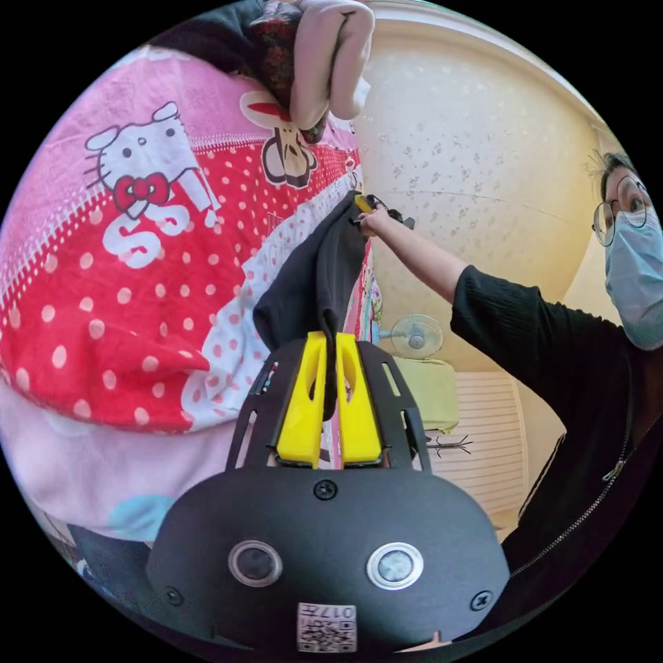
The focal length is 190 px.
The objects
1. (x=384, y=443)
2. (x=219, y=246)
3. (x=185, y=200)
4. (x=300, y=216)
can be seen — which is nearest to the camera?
(x=384, y=443)

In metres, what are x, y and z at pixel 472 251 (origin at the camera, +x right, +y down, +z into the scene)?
(1.322, -0.834, 1.463)

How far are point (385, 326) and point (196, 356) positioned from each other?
2343 millimetres

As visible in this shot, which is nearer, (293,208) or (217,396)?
(217,396)

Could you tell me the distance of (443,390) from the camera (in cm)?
259.6

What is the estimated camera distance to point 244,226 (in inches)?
7.27

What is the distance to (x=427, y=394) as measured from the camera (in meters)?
2.58

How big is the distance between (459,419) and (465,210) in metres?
2.70

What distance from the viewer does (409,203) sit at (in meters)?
1.31

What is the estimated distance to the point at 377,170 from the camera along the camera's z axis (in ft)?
3.79

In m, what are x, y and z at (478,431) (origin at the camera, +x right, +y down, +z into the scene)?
(2.156, 1.379, 2.218)

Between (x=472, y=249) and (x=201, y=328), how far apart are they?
2.11 meters

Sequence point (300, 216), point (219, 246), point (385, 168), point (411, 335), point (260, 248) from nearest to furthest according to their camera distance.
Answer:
point (219, 246)
point (260, 248)
point (300, 216)
point (385, 168)
point (411, 335)

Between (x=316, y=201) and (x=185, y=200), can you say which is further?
(x=316, y=201)

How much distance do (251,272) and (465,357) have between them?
3218 millimetres

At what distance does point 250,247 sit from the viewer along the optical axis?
0.20 metres

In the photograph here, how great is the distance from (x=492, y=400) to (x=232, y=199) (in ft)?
11.93

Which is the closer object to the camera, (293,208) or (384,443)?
(384,443)

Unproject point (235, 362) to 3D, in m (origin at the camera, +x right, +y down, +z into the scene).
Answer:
(-0.093, 0.023, 0.170)

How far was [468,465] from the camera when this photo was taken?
202.6 centimetres

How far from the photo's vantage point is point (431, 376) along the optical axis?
2727 millimetres

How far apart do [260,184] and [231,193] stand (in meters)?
0.07

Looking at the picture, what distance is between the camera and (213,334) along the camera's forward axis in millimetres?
151
